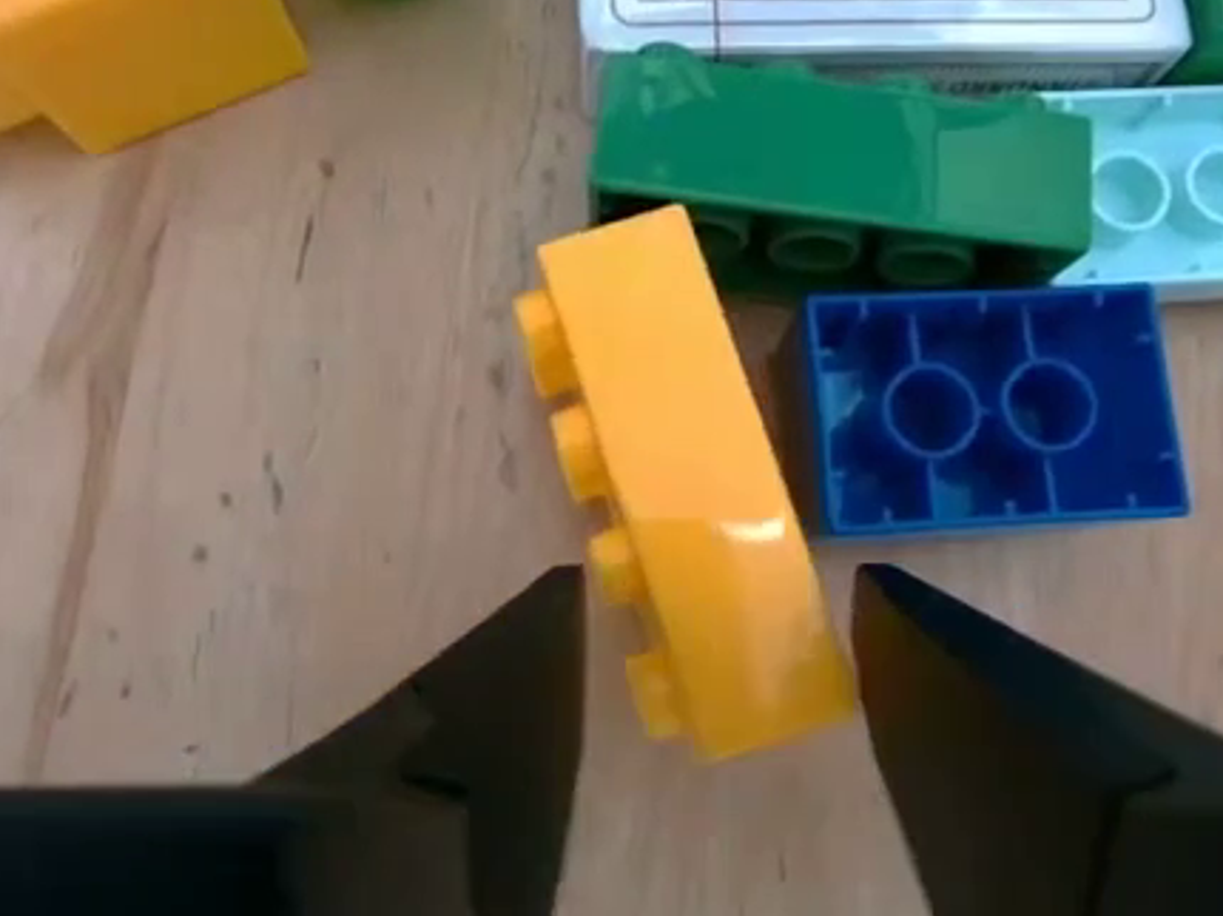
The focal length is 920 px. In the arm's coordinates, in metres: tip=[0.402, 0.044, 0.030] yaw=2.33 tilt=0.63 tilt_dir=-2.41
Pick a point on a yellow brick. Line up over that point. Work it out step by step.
Yellow brick: at (669, 482)
Spot straight below the gripper: (718, 598)
Gap right in the picture ≈ -0.007 m
Gap up in the picture ≈ 0.012 m
Picture right, in the arm's axes = (cos(yaw), sin(yaw)) = (cos(2.33), sin(2.33)) = (-0.688, 0.725)
Picture up, in the arm's axes = (-sin(yaw), cos(yaw)) = (-0.725, -0.688)
Move = gap right * picture right + gap up * picture up = -0.007 * (-0.688, 0.725) + 0.012 * (-0.725, -0.688) = (-0.004, -0.013) m
Goal = tip + move = (0.402, 0.044) + (-0.004, -0.013) = (0.398, 0.031) m
Length of the move = sqrt((-0.004)^2 + (-0.013)^2) = 0.014 m
Lined up already (within 0.02 m)? 0.014 < 0.02, so yes
